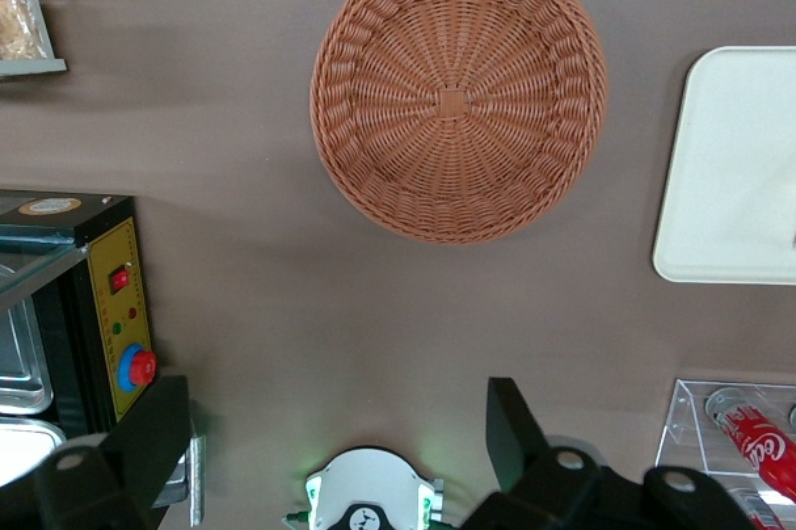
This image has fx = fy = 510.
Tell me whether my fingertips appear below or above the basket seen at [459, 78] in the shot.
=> below
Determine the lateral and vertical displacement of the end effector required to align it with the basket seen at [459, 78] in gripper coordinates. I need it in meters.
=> right by 0.099, up by 0.140
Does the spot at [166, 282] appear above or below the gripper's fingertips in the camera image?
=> above
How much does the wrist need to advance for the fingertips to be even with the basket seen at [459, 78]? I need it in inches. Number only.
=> 15.8
